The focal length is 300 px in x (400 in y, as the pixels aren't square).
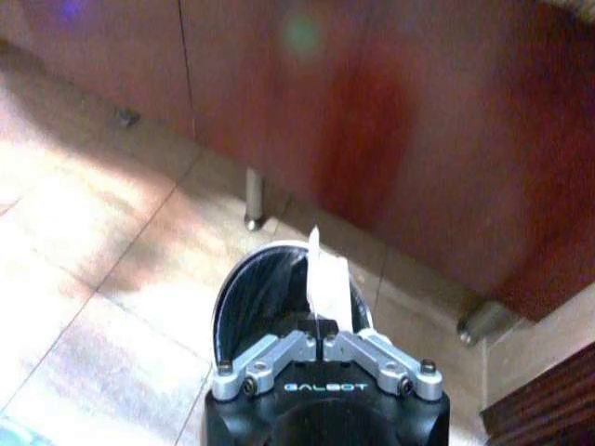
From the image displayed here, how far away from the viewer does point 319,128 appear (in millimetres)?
534

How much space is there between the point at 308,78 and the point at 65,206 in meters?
0.683

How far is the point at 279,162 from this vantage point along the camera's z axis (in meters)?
0.610

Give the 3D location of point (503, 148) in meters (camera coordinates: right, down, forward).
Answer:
(0.296, -0.087, 0.435)

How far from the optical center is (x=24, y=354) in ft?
1.949

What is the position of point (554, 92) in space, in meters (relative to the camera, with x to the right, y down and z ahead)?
(0.321, -0.128, 0.377)

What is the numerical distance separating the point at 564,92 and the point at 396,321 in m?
0.489

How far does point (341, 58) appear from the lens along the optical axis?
17.78 inches

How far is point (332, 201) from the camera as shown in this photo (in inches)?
24.06

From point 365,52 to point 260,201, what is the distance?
16.44 inches

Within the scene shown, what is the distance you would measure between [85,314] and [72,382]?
108 mm

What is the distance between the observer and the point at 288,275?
20.15 inches

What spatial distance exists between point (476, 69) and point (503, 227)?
21.8cm

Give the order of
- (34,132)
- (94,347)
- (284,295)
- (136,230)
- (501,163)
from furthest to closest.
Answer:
(34,132) → (136,230) → (94,347) → (284,295) → (501,163)

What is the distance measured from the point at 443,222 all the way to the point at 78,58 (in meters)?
0.808

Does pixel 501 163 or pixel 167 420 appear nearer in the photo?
pixel 501 163

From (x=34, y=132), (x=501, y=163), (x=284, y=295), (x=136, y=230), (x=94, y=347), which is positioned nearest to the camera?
(x=501, y=163)

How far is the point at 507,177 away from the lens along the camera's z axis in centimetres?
45.6

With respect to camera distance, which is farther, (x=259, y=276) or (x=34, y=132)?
(x=34, y=132)

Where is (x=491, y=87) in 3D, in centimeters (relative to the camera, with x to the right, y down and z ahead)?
(25.6, -14.1, 40.1)

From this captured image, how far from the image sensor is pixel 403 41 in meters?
0.409

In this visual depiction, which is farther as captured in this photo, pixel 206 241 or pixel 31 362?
pixel 206 241

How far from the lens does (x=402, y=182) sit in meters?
0.529
